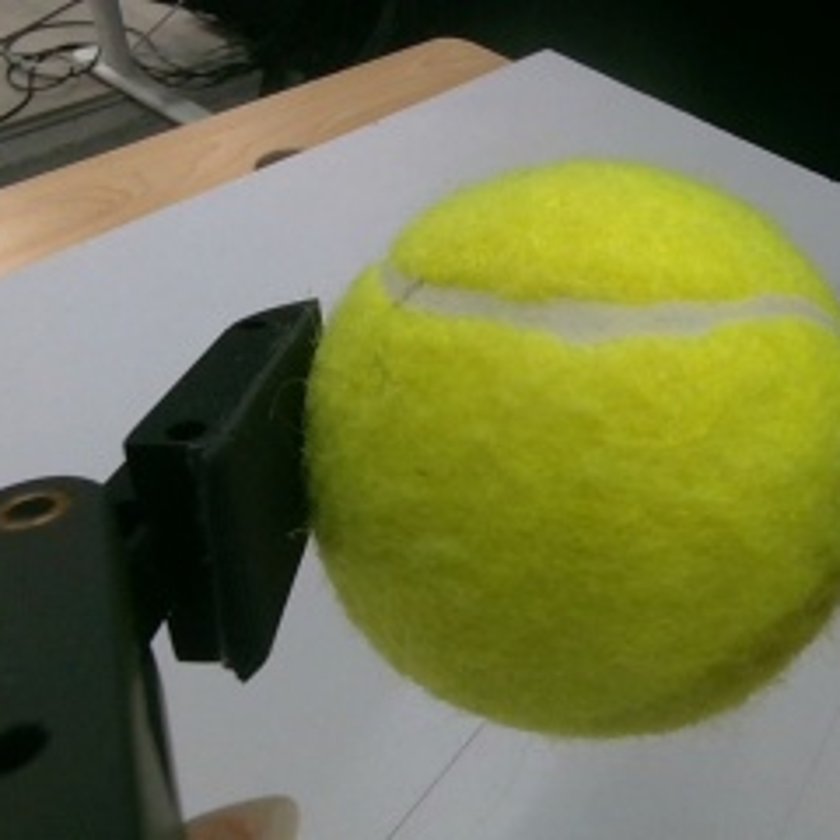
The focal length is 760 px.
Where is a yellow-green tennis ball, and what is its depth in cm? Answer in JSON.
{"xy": [593, 407], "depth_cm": 6.0}
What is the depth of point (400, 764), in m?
0.229
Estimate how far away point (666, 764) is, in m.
0.242
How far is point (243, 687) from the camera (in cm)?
23.8
